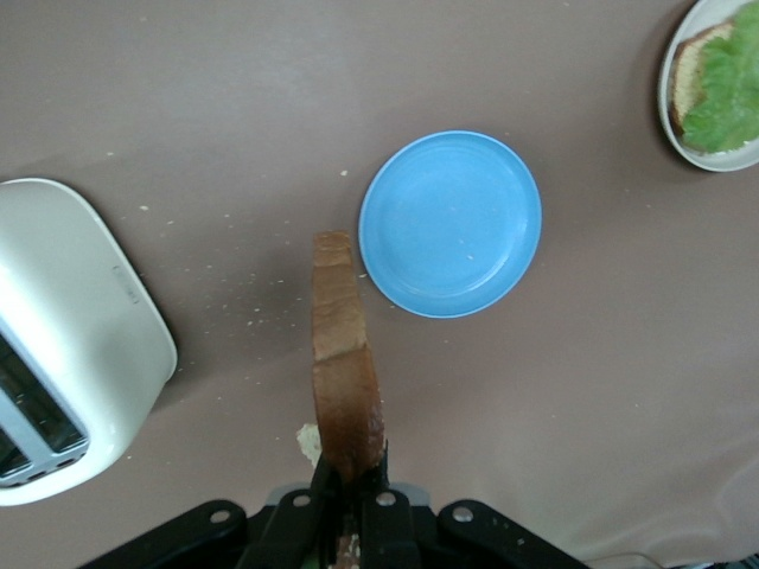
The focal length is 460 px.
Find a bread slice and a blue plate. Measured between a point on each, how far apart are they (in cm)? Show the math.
Bread slice: pixel (346, 390), depth ~ 13.2 cm
Blue plate: pixel (448, 222), depth ~ 49.7 cm
Offset in the image plane ~ 13.0 cm
Depth offset = 49.7 - 13.2 = 36.5 cm
Straight-line distance = sqrt(offset in the image plane**2 + depth offset**2) = sqrt(13.0**2 + 36.5**2) = 38.7 cm
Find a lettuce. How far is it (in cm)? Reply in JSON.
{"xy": [724, 121], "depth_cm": 48.9}
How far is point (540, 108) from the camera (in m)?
0.482
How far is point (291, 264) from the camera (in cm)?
48.5
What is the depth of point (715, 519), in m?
0.746
